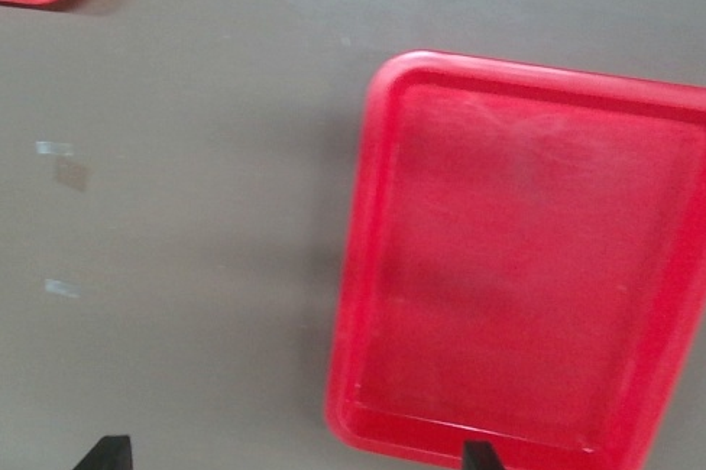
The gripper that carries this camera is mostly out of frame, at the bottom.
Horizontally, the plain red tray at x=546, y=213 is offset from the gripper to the right.
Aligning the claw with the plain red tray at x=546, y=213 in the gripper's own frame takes 17cm to the right and 6cm up.
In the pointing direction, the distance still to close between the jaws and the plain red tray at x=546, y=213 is 27cm.
